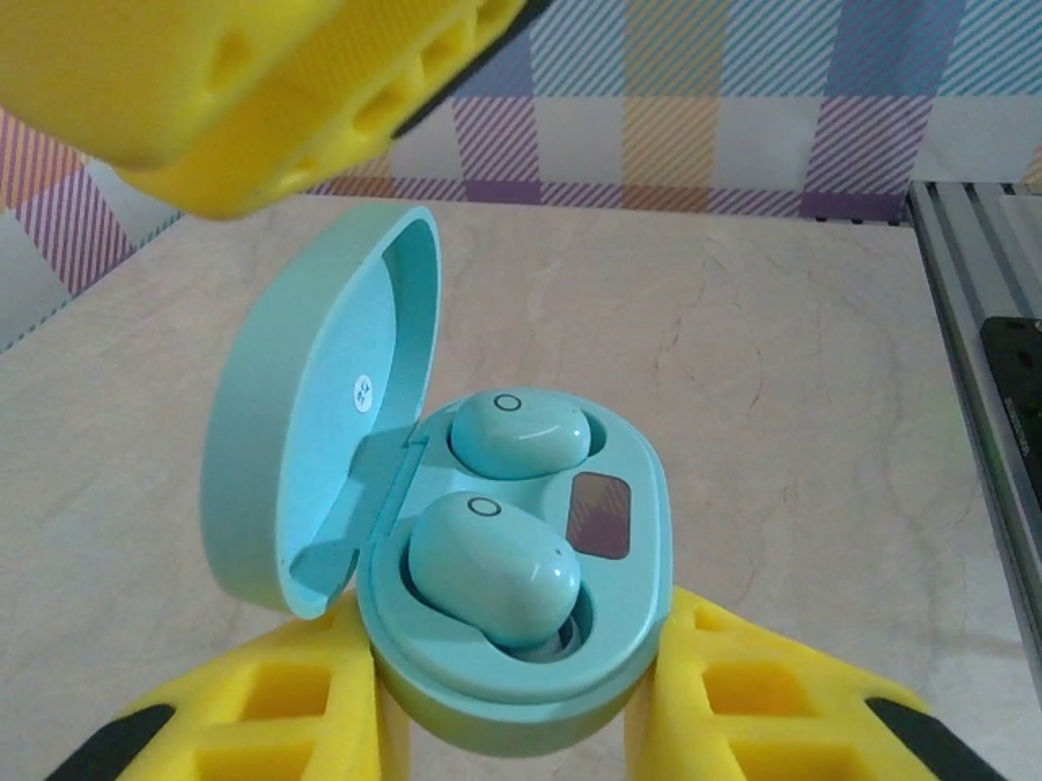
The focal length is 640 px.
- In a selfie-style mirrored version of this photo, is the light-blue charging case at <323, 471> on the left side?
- No.
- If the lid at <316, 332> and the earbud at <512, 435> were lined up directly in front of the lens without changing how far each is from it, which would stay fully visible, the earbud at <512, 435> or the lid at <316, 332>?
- The lid.
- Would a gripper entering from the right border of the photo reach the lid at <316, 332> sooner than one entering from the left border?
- No.
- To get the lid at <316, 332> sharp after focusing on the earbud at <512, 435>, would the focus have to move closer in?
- Yes.
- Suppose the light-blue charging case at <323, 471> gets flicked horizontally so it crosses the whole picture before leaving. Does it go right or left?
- Right.
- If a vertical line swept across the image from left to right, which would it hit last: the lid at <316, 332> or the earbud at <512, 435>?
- The earbud.
